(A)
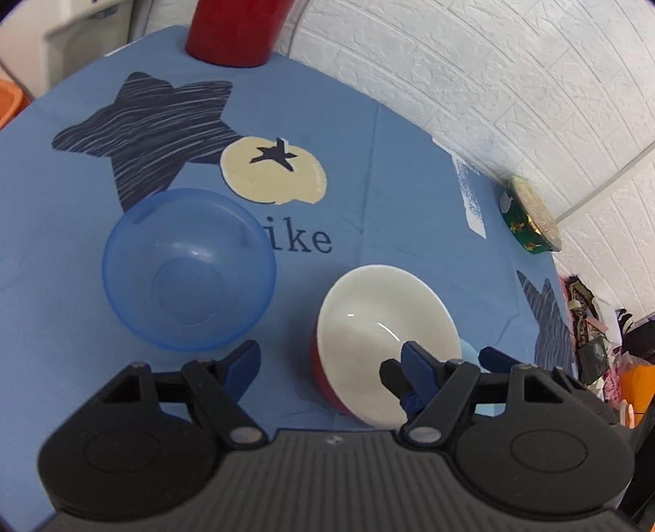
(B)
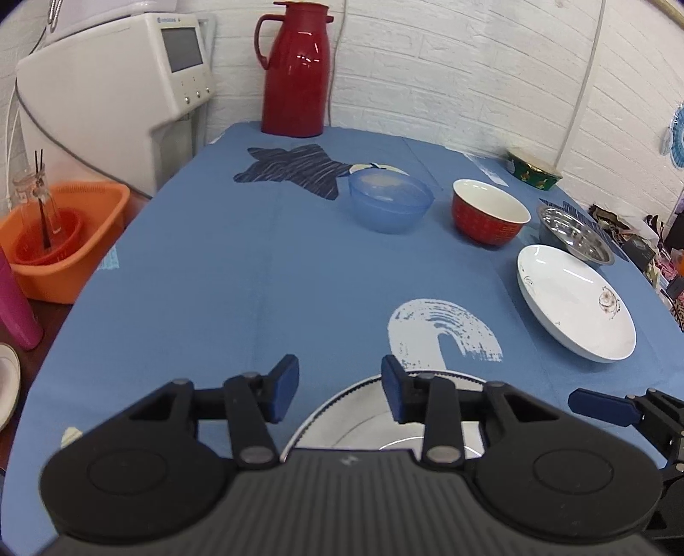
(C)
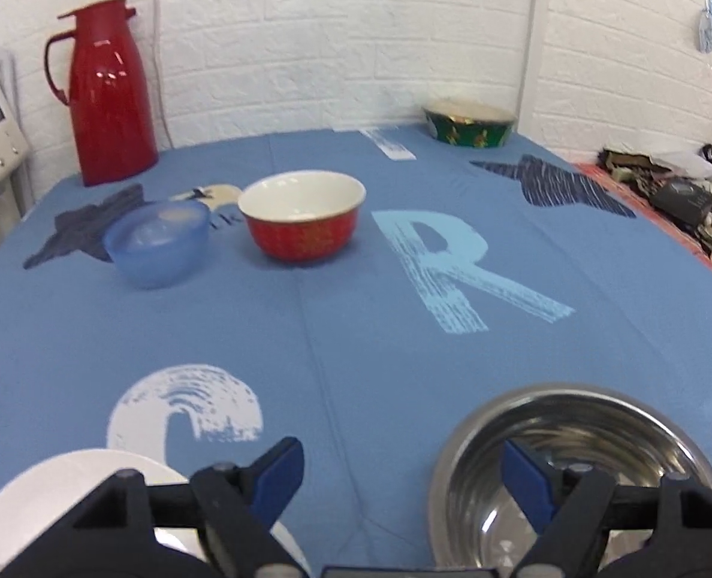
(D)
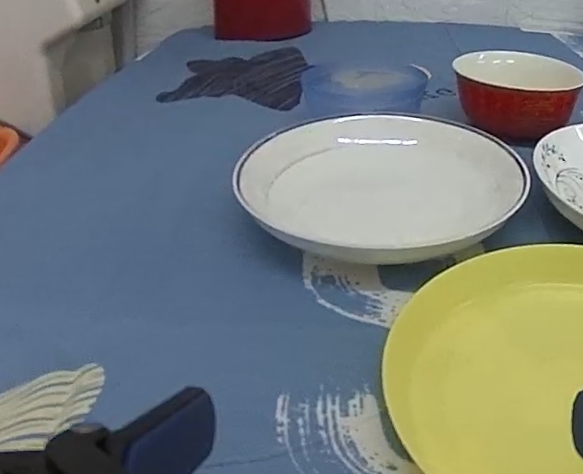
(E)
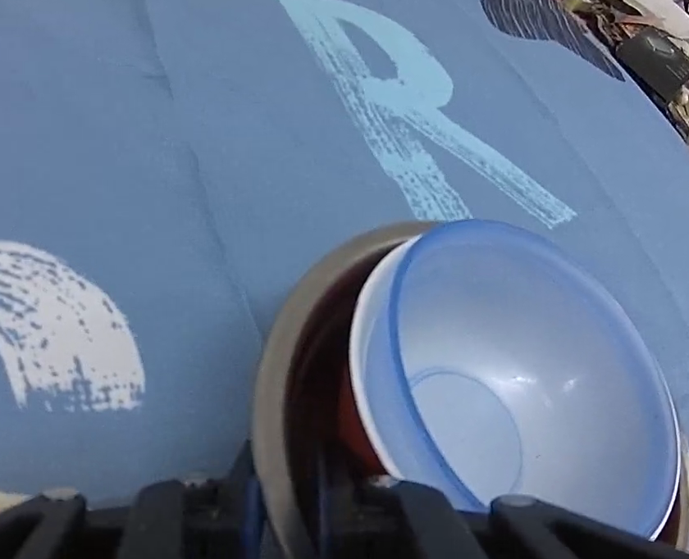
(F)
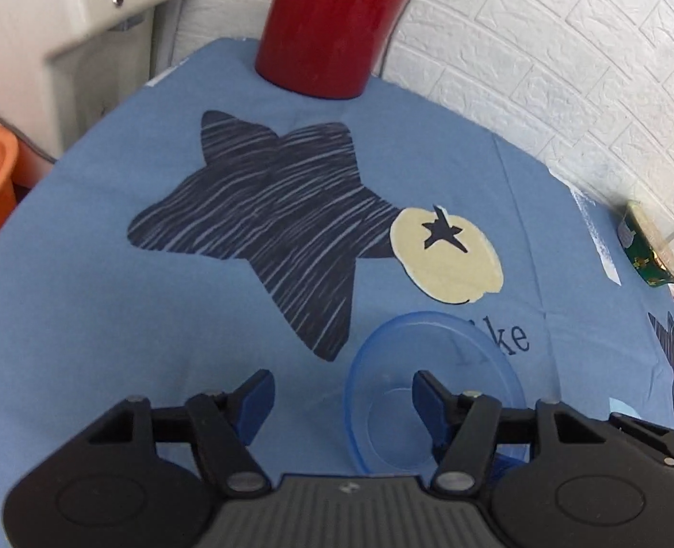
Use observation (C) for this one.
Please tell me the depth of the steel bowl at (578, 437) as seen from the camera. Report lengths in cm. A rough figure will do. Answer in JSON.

{"result_cm": 20}

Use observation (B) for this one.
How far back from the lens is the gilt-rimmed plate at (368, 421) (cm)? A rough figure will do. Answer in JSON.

{"result_cm": 17}

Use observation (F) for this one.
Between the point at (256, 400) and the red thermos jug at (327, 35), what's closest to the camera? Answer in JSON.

{"result": "point at (256, 400)"}

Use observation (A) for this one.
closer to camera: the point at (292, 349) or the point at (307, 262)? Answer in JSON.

{"result": "point at (292, 349)"}

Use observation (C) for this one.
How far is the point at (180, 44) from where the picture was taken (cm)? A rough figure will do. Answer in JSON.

{"result_cm": 63}

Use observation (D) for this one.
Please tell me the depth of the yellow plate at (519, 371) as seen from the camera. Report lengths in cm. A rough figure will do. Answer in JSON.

{"result_cm": 25}

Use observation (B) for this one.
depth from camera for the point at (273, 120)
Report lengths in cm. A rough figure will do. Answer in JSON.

{"result_cm": 57}

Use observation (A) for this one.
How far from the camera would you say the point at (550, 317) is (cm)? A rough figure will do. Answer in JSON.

{"result_cm": 41}

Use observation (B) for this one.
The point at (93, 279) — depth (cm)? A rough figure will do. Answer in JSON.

{"result_cm": 23}

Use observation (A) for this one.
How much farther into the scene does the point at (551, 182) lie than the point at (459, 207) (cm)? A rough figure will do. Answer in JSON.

{"result_cm": 9}

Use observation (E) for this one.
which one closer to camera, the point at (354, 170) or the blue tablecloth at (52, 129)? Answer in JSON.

{"result": "blue tablecloth at (52, 129)"}

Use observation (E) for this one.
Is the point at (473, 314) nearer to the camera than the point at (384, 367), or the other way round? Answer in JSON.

{"result": "point at (384, 367)"}

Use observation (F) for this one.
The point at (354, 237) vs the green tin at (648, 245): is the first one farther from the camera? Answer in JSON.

{"result": false}

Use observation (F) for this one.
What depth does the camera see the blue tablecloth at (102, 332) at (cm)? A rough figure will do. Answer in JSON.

{"result_cm": 16}

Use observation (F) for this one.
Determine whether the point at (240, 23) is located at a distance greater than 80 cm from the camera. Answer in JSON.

{"result": false}

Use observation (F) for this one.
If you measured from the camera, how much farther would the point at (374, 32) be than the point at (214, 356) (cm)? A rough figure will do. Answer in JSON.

{"result_cm": 14}

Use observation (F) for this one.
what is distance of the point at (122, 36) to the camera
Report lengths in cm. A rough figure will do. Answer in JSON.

{"result_cm": 31}

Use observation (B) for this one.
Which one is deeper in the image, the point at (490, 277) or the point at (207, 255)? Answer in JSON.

{"result": "point at (490, 277)"}

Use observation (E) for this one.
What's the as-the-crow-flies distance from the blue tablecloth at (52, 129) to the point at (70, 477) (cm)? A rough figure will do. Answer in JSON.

{"result_cm": 14}

